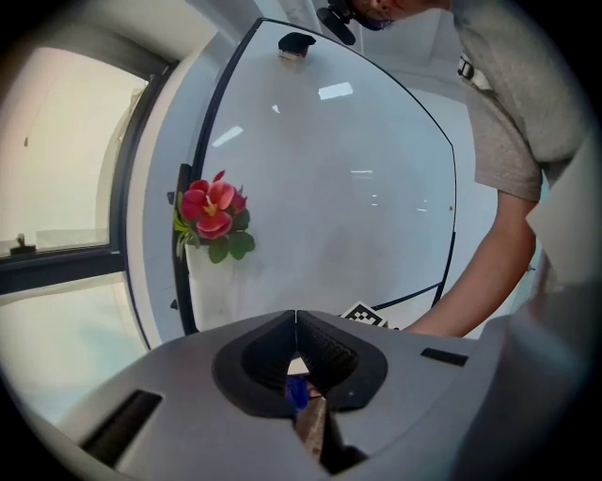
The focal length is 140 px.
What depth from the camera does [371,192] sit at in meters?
0.327

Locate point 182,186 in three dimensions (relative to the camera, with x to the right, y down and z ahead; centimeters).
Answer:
(-18.3, -8.5, 17.5)

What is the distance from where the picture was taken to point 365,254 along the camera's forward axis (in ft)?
1.146

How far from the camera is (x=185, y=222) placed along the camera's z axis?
0.393 feet

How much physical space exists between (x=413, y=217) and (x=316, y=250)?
389mm

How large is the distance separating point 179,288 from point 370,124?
0.575 m

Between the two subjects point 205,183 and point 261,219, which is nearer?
point 205,183

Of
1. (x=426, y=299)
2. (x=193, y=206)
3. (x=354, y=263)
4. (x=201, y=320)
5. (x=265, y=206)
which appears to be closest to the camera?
(x=193, y=206)

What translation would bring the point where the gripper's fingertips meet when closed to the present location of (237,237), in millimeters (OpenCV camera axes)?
(-75, -57, 34)

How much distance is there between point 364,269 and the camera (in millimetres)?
357

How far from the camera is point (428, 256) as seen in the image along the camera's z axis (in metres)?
0.505

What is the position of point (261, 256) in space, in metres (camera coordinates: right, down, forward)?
(-0.073, 0.028, 0.257)

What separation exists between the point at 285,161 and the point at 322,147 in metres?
0.089

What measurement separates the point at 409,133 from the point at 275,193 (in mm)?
547

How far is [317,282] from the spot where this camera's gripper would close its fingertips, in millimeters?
207

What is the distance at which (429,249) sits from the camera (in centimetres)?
50.0

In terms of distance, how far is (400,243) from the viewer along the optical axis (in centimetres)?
40.1

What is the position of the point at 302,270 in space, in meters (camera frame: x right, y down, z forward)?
(0.004, 0.062, 0.293)

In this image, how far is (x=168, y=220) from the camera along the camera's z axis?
183mm

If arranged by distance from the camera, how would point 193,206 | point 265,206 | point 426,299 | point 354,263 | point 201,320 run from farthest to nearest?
point 426,299 > point 354,263 > point 265,206 > point 201,320 > point 193,206

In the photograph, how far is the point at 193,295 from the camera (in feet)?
0.543

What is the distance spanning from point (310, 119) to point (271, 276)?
1.117 ft

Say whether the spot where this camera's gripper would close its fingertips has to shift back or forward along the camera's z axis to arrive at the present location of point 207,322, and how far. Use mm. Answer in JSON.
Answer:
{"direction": "forward", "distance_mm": 68}

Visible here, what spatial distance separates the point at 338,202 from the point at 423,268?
0.541 metres

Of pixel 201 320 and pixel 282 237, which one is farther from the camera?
pixel 282 237

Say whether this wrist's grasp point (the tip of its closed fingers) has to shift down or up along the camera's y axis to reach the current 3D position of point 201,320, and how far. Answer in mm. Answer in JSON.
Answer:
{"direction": "down", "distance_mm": 69}
